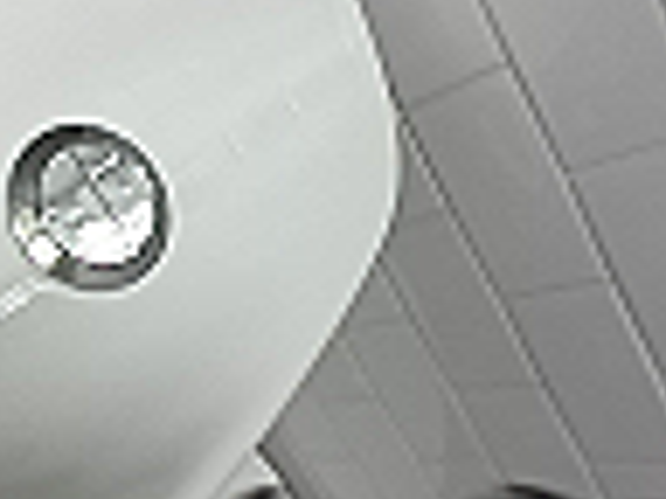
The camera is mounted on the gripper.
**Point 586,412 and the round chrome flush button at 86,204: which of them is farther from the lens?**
point 586,412

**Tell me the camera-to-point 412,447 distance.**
around 55.6cm

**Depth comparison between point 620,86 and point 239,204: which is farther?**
point 620,86

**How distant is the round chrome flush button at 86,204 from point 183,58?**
around 8.4cm

